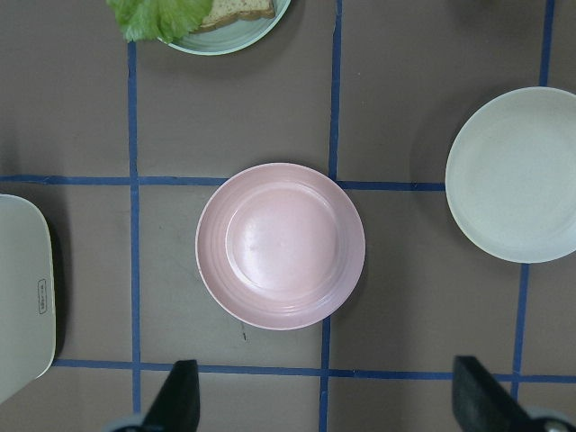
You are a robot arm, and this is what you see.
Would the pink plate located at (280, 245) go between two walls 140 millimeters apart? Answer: no
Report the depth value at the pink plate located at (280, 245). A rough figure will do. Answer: about 516 millimeters
